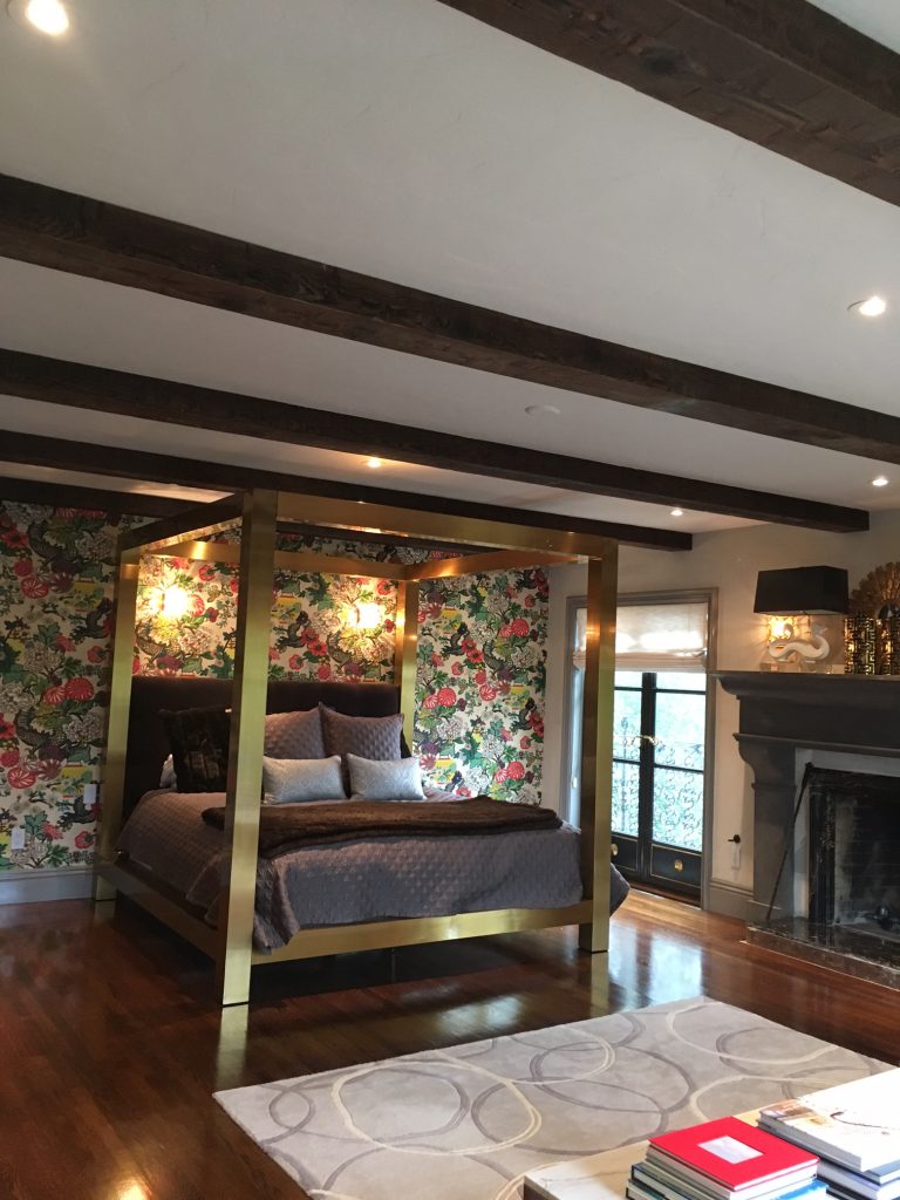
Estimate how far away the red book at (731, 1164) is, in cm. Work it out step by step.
Opposite edges: (646, 1155), (818, 1165)
Actual size ≈ 33.3 cm
Apparent size = √((818 − 646)² + (1165 − 1155)²) = 172 px
Focal length ≈ 1010 px
Depth = focal length × actual size ÷ apparent size = 1010 × 33.3 ÷ 172 = 195.5 cm
